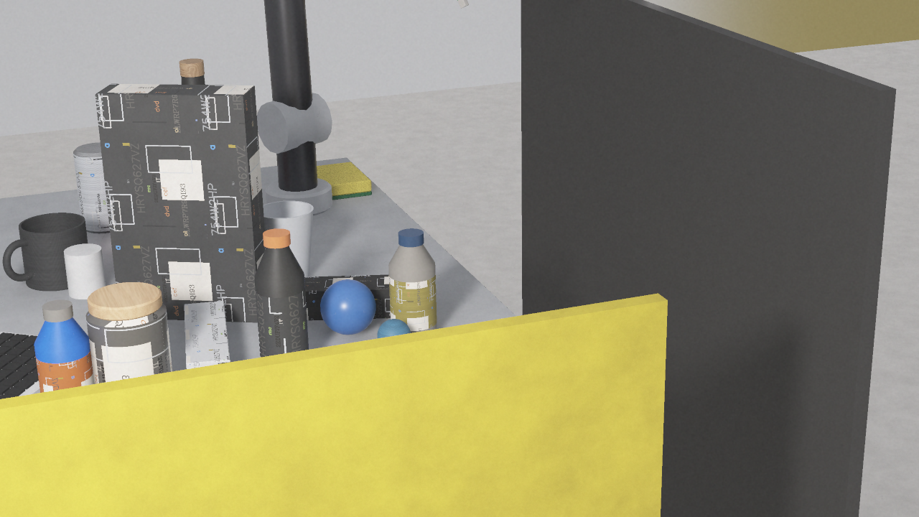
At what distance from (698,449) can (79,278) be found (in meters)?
0.904

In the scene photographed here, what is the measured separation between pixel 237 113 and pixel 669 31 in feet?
2.128

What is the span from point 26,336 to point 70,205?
561 mm

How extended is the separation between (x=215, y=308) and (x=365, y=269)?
0.279 metres

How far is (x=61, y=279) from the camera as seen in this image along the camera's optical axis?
74.29 inches

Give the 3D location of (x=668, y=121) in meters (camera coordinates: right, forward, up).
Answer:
(0.296, 2.032, 0.193)

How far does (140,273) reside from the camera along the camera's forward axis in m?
1.772

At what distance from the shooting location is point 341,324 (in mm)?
1703

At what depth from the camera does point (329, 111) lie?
2150 mm

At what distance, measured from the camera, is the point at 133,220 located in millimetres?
1748

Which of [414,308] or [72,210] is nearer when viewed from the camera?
[414,308]

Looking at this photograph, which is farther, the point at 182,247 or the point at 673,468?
the point at 673,468

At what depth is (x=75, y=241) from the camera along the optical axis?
1886 mm

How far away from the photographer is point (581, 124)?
2317mm

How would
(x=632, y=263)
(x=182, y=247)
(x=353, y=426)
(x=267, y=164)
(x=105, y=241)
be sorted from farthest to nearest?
(x=267, y=164) → (x=632, y=263) → (x=105, y=241) → (x=182, y=247) → (x=353, y=426)

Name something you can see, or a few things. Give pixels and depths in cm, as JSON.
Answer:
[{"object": "box", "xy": [205, 334], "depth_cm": 164.7}, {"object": "jar", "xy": [128, 332], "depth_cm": 149.2}]

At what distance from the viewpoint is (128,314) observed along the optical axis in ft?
4.885

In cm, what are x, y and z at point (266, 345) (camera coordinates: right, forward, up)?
(-21.7, 161.3, -9.7)
